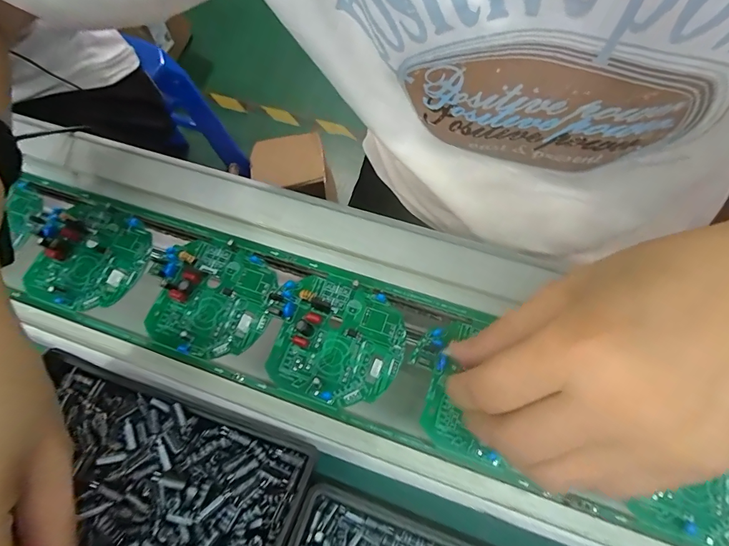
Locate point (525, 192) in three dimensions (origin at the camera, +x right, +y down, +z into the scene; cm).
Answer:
(12.1, -6.1, 30.6)

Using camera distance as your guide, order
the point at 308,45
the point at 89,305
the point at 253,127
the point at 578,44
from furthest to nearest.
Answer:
1. the point at 253,127
2. the point at 89,305
3. the point at 308,45
4. the point at 578,44

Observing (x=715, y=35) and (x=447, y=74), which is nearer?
(x=715, y=35)

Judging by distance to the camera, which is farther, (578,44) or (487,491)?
(487,491)

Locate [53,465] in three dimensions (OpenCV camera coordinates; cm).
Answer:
(-12.3, 7.6, 16.1)

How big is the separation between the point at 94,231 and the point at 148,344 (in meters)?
0.109

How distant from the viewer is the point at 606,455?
0.137 m

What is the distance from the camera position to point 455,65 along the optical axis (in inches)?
8.59

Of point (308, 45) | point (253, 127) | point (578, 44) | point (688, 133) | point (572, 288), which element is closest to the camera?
point (572, 288)

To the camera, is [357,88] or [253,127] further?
[253,127]

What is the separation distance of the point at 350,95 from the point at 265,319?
167 mm

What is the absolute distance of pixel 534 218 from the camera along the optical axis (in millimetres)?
321

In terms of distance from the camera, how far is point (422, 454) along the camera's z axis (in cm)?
24.3

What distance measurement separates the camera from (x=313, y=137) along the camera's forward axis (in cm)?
112.4

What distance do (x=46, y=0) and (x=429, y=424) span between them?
1.119ft

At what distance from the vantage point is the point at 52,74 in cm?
54.7

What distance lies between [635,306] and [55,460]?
222mm

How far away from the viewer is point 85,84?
0.581m

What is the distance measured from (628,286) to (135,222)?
12.63 inches

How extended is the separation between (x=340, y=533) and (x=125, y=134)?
619 mm

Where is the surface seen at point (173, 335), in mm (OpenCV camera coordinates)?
(-132, 43, 281)

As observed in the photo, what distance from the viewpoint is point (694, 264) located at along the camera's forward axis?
14.1 centimetres

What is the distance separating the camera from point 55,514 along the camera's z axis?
0.526 feet
